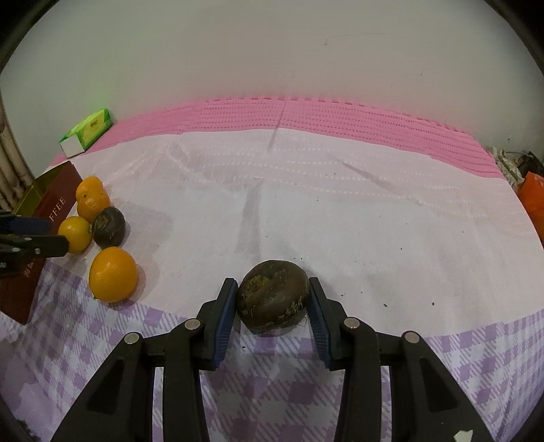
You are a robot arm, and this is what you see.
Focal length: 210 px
[request] Would the lens need a longer focus distance for the dark fruit near column 272, row 293 than for the large orange near column 93, row 201?
[reply] No.
[request] Which direction, right or left, must x grow across the image so that the dark fruit near column 272, row 293 gets a larger x than the large orange near column 93, row 201?
[reply] Right.
[request] A mislabeled point sits on the dark fruit near column 272, row 293 although it was supposed to mark the large orange near column 93, row 201. Is the mistake an offset to the left or right?
[reply] Right.
[request] Leaving out the nearer of the dark fruit near column 272, row 293 and the large orange near column 93, row 201 to the camera, is the large orange near column 93, row 201 the one left?
[reply] Yes.
